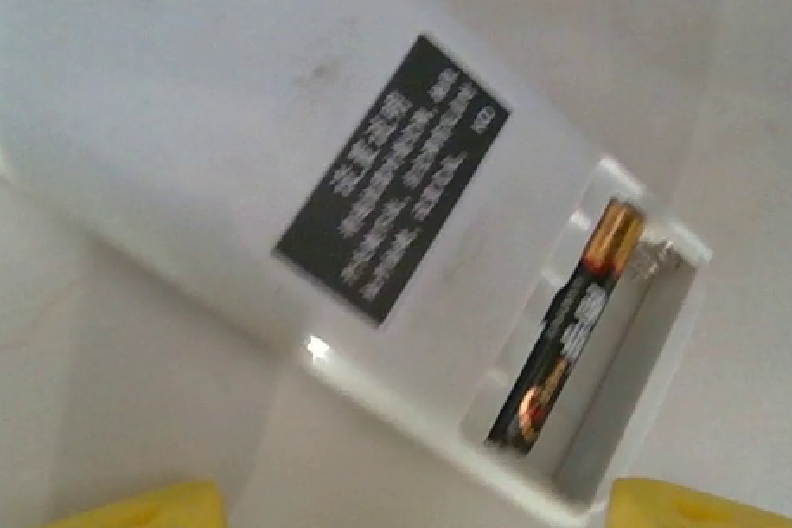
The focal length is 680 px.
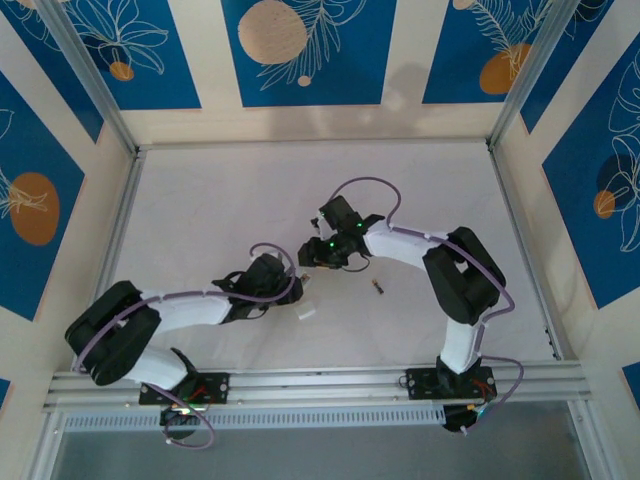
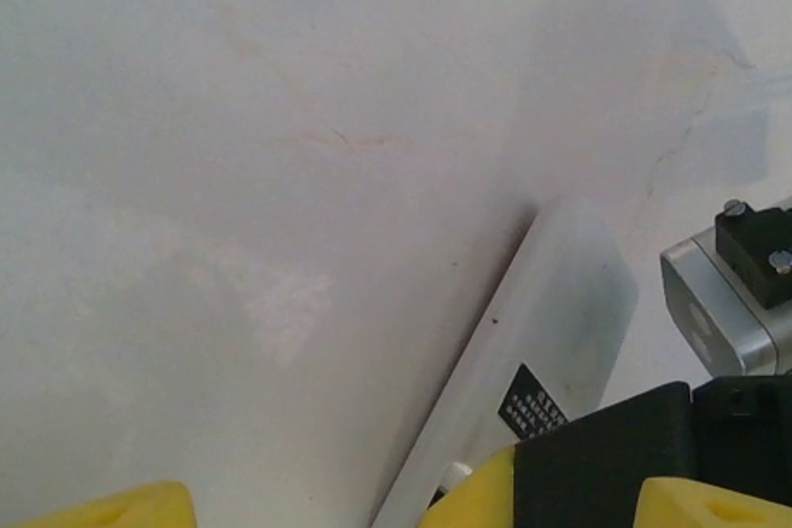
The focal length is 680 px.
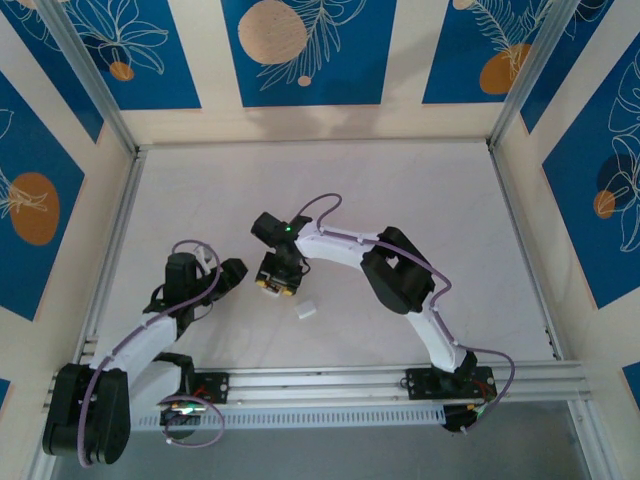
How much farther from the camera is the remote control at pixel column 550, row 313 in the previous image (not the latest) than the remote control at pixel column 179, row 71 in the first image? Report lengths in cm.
12.0
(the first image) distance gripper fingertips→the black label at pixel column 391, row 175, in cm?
4.6
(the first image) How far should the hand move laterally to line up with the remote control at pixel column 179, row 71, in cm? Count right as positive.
-2.8
